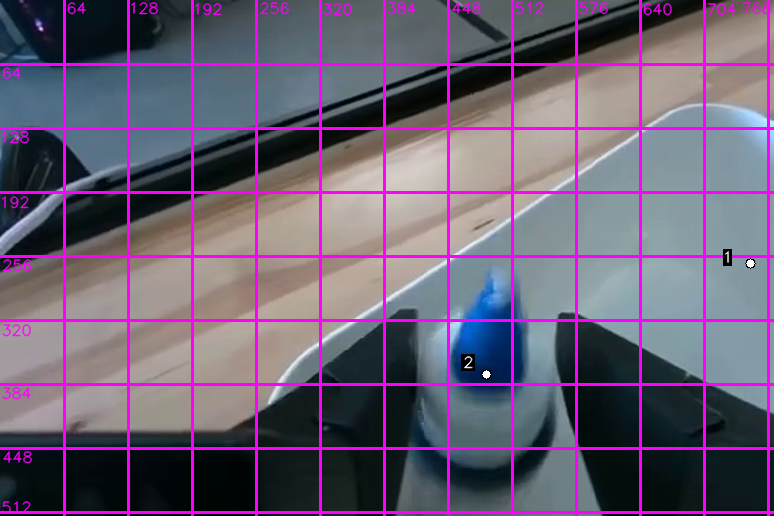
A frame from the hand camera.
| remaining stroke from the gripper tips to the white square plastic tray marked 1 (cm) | 9.3 |
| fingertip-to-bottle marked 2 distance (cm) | 2.0 |
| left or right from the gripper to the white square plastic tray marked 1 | right |
